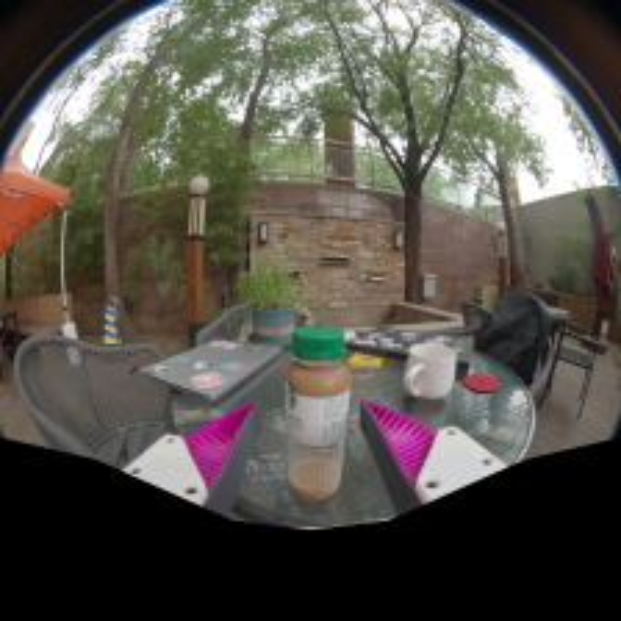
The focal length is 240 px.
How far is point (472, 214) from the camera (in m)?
4.451
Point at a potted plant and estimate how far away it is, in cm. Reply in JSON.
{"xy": [275, 295], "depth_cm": 65.5}
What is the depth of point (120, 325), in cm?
229.5
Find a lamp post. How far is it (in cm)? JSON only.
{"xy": [195, 248], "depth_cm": 227.3}
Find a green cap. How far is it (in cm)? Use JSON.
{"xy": [311, 342], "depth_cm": 18.2}
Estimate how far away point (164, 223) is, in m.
2.538
